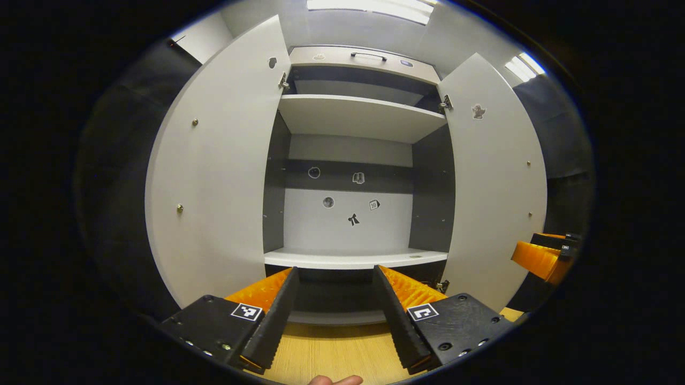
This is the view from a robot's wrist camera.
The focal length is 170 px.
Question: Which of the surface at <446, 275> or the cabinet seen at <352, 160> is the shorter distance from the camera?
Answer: surface at <446, 275>

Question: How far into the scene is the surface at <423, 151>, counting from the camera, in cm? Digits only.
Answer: 50.0

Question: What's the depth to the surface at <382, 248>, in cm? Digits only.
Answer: 58.9

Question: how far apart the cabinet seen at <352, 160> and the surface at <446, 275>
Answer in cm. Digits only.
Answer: 48.5

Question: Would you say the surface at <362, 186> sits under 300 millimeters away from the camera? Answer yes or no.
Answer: no

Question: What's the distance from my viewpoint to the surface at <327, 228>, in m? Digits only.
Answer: 0.576

